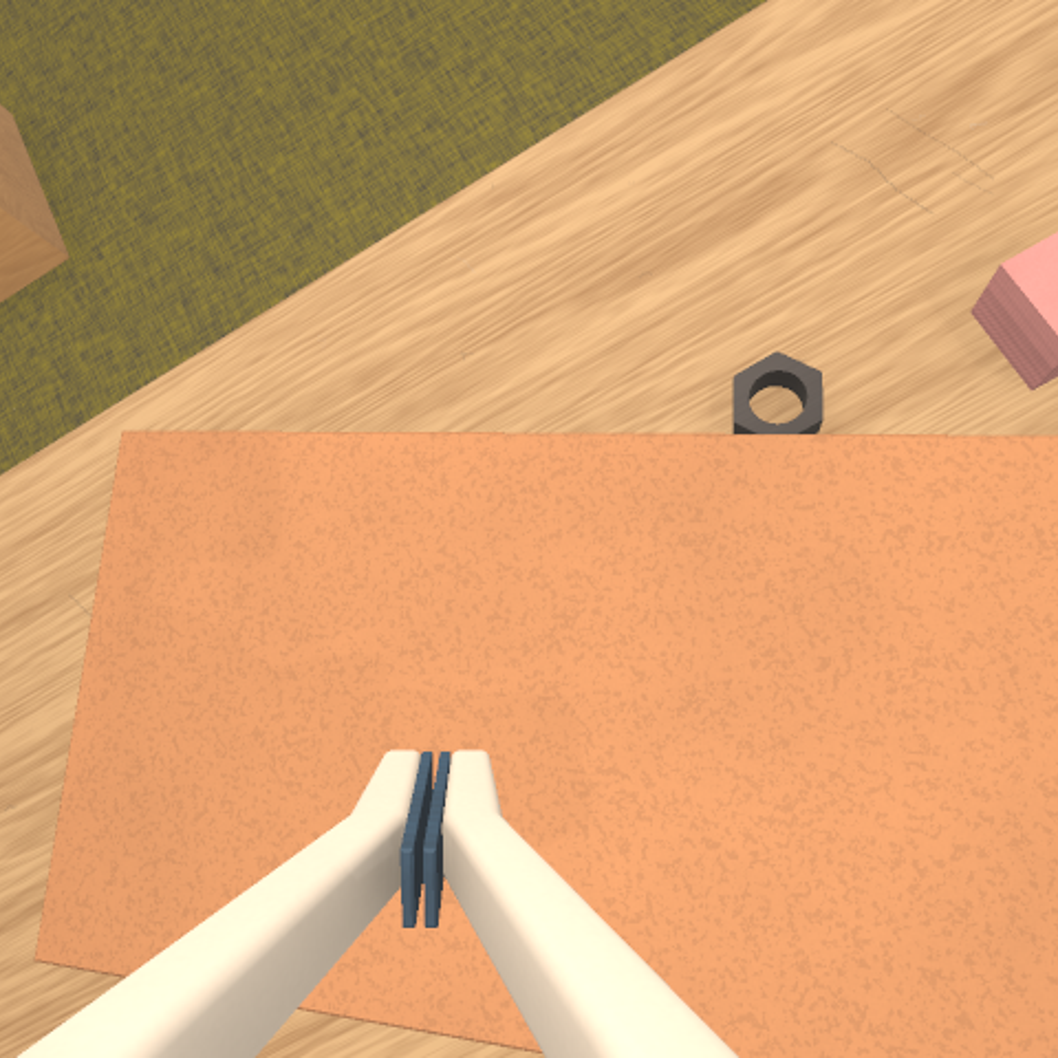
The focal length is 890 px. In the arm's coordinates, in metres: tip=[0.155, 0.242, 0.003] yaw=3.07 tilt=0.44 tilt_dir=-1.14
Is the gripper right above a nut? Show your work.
Nut: at (781, 378)
Spot straight below the gripper: (531, 760)
Offset right in the image: about 0.063 m
Offset up in the image: about 0.112 m
Image right, in the arm's axes = (cos(yaw), sin(yaw)) = (cos(3.07), sin(3.07)) = (-0.997, 0.072)
Image up, in the arm's axes = (-sin(yaw), cos(yaw)) = (-0.072, -0.997)
Move = offset right * image right + offset up * image up = 0.063 * (-0.997, 0.072) + 0.112 * (-0.072, -0.997) = (-0.071, -0.107) m
Target = tip + move = (0.155, 0.242) + (-0.071, -0.107) = (0.084, 0.135) m
Distance to move = sqrt((-0.071)^2 + (-0.107)^2) = 0.128 m
Lined up (within 0.02 m)? 0.128 >= 0.02, so no
